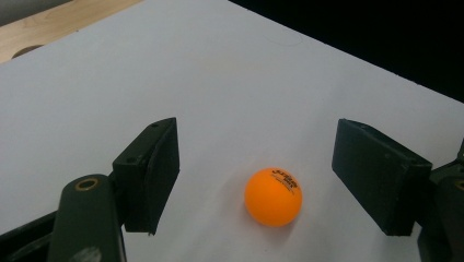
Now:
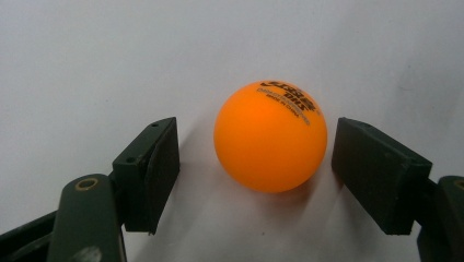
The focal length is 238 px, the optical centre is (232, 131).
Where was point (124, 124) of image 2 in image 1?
[184, 179]
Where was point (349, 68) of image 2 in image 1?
[317, 155]
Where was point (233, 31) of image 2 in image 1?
[249, 123]
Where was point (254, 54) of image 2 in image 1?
[261, 140]
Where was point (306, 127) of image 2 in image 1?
[293, 196]
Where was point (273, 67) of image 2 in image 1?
[272, 150]
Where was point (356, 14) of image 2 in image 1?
[323, 119]
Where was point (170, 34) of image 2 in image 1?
[209, 120]
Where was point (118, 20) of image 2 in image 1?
[176, 106]
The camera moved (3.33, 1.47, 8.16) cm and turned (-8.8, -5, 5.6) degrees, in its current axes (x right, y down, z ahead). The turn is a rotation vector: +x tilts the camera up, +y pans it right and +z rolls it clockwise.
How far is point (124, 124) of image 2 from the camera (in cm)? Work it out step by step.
Match in image 1: (184, 179)
Lens distortion: small
With the camera's turn undone = (184, 179) rotated by (8.8, 5, -5.6) degrees = (209, 145)
Disparity in x = 209 - 124 = 85 px
Pixels from centre = 209 - 232 = -23 px
Depth = (focal length · move right - pixels from centre · move ahead) / disparity = (238 · 3.33 - (-23) · 8.16) / 85 = (792.54 - (-187.68)) / 85 = 980.22 / 85 = 11.5 cm
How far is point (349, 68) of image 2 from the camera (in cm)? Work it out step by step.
Match in image 1: (317, 155)
Lens distortion: small
With the camera's turn undone = (317, 155) rotated by (8.8, 5, -5.6) degrees = (341, 109)
Disparity in y = 109 - 68 = 41 px
Pixels from centre = 109 - 131 = -22 px
Depth = (focal length · move down - pixels from centre · move ahead) / disparity = (238 · 1.47 - (-22) · 8.16) / 41 = (349.86 - (-179.52)) / 41 = 529.38 / 41 = 12.9 cm
